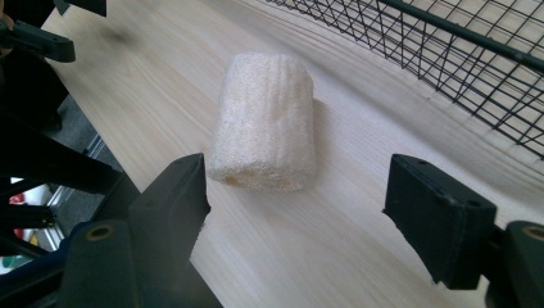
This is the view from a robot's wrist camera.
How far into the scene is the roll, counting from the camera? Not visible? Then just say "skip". 15.3 cm.
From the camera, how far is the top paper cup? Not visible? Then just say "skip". skip
